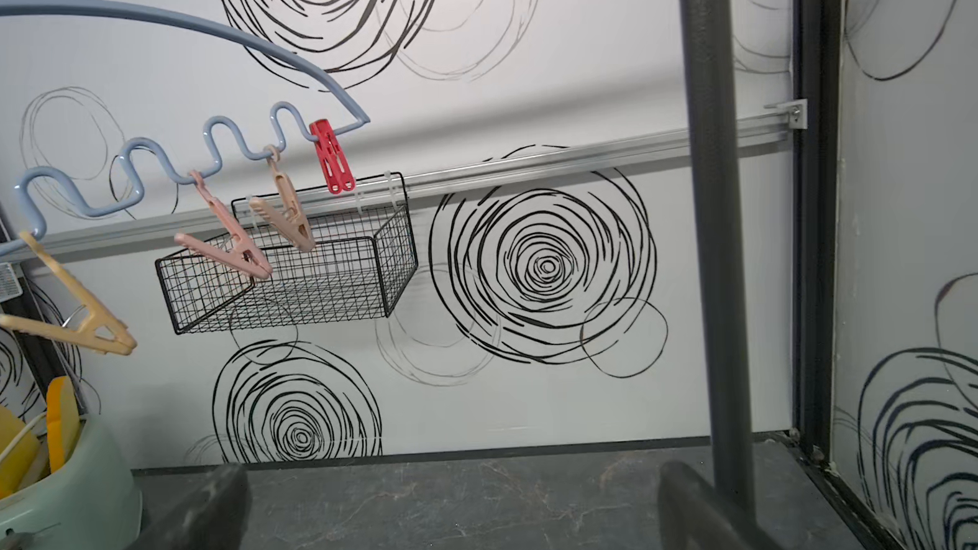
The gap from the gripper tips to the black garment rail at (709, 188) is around 5.3 in.
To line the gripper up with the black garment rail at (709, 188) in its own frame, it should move 3.8 in to the right and 1.2 in up.
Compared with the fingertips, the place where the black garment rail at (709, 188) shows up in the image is higher.
